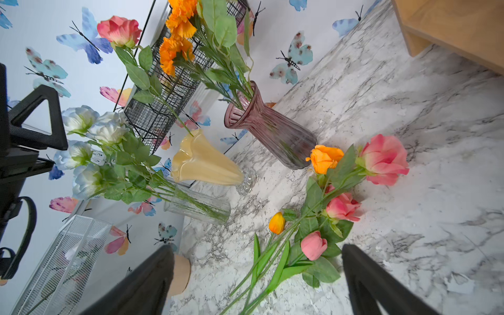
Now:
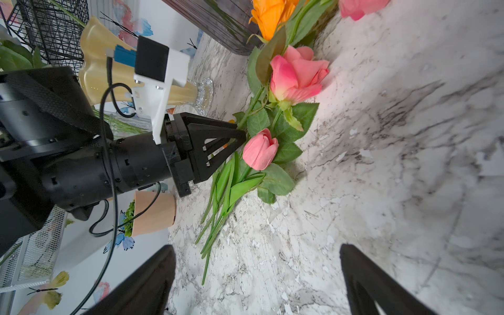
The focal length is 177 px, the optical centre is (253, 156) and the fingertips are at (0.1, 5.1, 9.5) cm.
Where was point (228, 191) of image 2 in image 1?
[277, 270]
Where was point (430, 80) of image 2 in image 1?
[417, 232]
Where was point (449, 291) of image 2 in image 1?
out of view
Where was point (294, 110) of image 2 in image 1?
[336, 222]
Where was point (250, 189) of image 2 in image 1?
[297, 272]
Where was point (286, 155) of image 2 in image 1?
[330, 252]
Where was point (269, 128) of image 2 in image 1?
[319, 230]
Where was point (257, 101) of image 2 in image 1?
[311, 211]
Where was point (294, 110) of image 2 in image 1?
[337, 222]
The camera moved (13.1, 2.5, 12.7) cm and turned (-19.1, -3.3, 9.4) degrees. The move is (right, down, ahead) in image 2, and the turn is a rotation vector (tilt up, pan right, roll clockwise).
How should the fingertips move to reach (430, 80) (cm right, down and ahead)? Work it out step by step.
Match in image 1: (417, 232)
Lens distortion: small, but non-square pixels can throw off triangulation
Depth ≈ 11.8 cm
Right of the camera ≈ 11.9 cm
Down from the camera ≈ -4.8 cm
From the fingertips = (right, down, depth) − fingertips = (11.9, -4.8, 11.8) − (0.1, 5.1, 9.5) = (11.8, -9.9, 2.3) cm
Would the fingertips close on that exact spot? no
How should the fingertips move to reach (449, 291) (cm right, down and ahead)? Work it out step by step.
Match in image 1: out of view, so can't triangulate
Depth ≈ 10.4 cm
Right of the camera ≈ 11.6 cm
Down from the camera ≈ 7.5 cm
From the fingertips = (right, down, depth) − fingertips = (11.6, 7.5, 10.4) − (0.1, 5.1, 9.5) = (11.5, 2.4, 0.9) cm
Would the fingertips close on that exact spot? no
